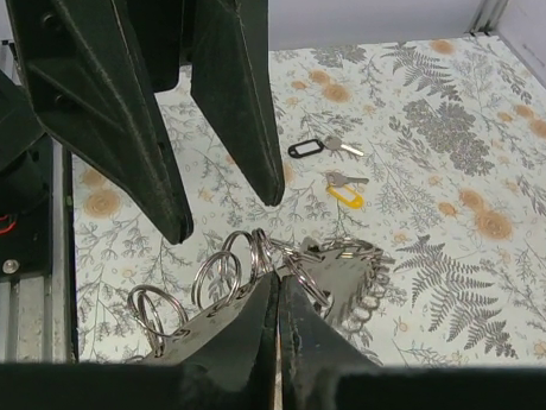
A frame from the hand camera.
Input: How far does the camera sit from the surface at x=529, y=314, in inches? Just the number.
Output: 18.6
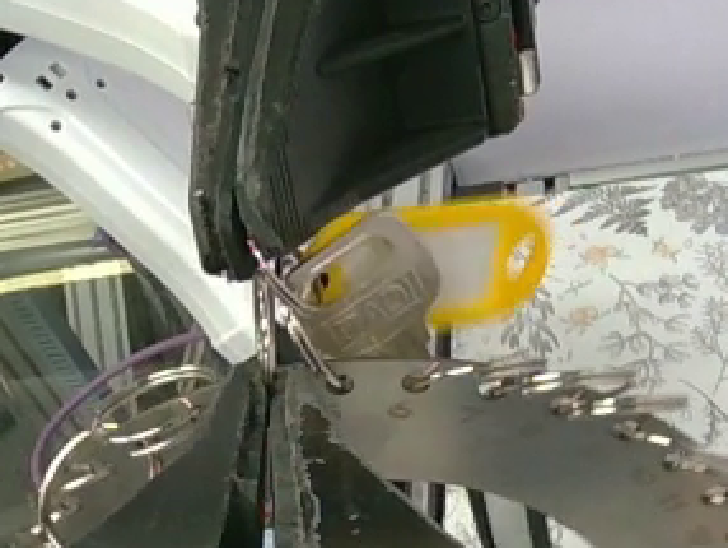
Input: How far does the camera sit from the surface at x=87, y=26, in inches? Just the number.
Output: 15.2
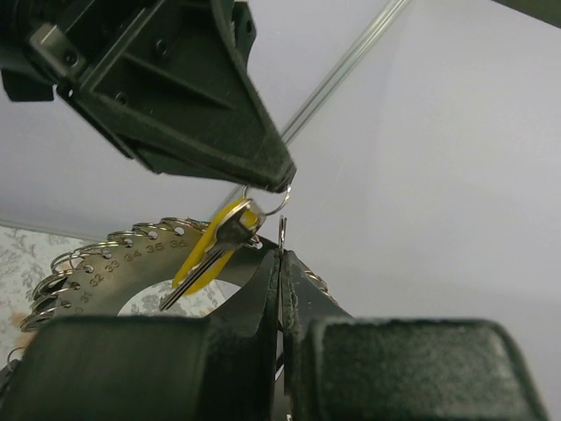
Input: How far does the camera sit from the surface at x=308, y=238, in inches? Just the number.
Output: 32.9
